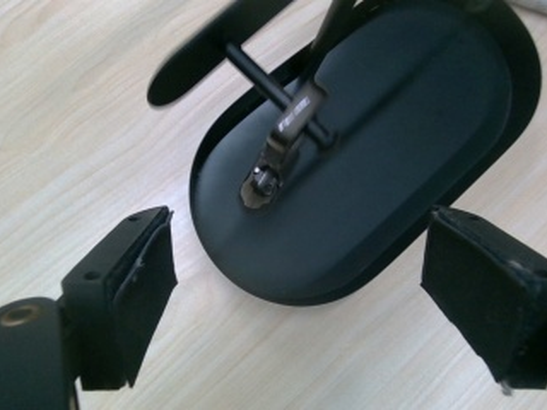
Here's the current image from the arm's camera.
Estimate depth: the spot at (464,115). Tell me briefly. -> 30.1 cm.
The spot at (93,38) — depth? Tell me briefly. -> 27.7 cm or so.
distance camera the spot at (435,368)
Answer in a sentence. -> The spot at (435,368) sits about 27.5 cm away.
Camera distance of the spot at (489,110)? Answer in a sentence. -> It's about 30.5 cm away.
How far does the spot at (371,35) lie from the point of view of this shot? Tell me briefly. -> Looks like 29.8 cm.
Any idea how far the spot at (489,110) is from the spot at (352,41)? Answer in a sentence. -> I'd say 12.5 cm.
